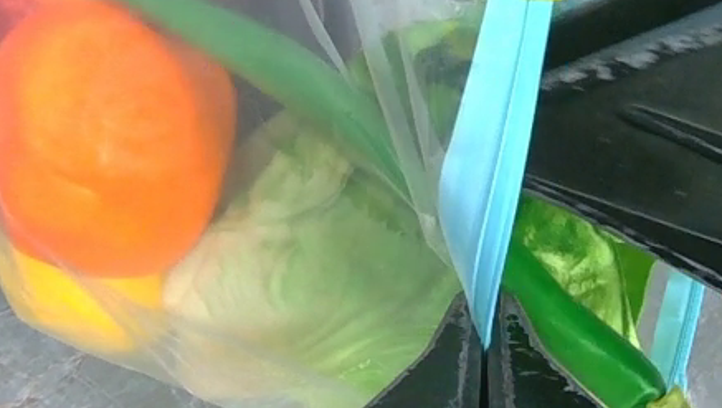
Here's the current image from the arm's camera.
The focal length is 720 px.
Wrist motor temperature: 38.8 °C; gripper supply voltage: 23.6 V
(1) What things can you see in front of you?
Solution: I can see a see-through zip bag holding a round orange item, a yellow item, a pale leafy vegetable and a long green vegetable, along with black gripper parts.
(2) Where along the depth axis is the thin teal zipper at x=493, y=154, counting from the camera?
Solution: ~13.0 cm.
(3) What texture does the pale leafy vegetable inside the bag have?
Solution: Wrinkled, with visible veins
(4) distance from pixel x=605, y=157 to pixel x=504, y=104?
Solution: ~2.4 cm.
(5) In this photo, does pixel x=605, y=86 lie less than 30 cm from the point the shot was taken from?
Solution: Yes.
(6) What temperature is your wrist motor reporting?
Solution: My wrist motor is reporting 38.8 °C.
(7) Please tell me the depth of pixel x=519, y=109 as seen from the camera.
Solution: ~12.9 cm.
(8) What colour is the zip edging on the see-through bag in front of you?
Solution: Light blue
